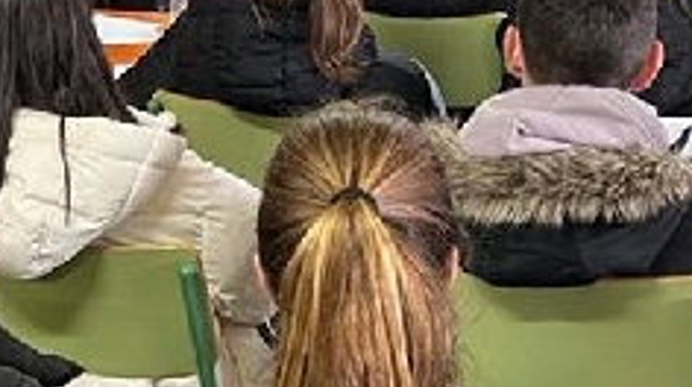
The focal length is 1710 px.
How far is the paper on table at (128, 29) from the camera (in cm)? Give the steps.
Edges: (93, 21), (165, 28)
Real size ≈ 15.8 cm
Size in pixels = √((165 − 93)² + (28 − 21)²) = 72 px
Distance from the camera = focal length × real size ÷ size in pixels = 1710 × 15.8 ÷ 72 = 375.2 cm
